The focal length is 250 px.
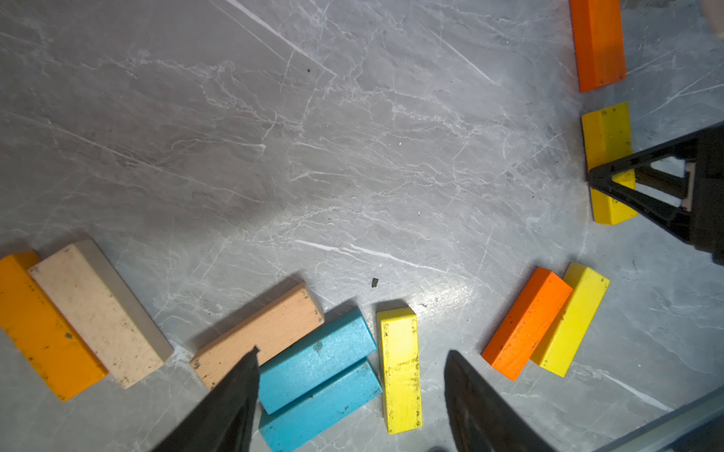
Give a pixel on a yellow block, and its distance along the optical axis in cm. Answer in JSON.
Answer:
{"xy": [399, 368], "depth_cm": 19.6}

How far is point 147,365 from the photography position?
0.163 metres

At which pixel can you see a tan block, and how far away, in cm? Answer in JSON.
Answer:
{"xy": [262, 333], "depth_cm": 17.4}

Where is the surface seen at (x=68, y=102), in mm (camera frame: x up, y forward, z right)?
(69, 156, -176)

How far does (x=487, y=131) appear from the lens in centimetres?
20.3

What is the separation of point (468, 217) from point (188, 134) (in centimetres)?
21.3

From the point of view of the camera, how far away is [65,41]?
0.153 metres

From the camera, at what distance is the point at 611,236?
0.234 meters

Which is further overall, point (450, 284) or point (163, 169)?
point (450, 284)

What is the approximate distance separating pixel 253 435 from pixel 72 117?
0.785 feet

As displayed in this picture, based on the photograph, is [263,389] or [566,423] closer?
[263,389]

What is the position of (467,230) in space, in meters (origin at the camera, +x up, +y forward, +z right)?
(-0.006, 0.209, 0.093)

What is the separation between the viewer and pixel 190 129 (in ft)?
0.551

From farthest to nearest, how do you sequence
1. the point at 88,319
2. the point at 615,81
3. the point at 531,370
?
1. the point at 531,370
2. the point at 615,81
3. the point at 88,319

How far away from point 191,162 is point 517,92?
0.250 m

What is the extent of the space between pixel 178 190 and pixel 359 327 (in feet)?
0.504

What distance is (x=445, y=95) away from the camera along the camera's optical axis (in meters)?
0.194

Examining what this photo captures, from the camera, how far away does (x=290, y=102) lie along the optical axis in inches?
6.95

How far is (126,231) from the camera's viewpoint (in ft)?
0.549
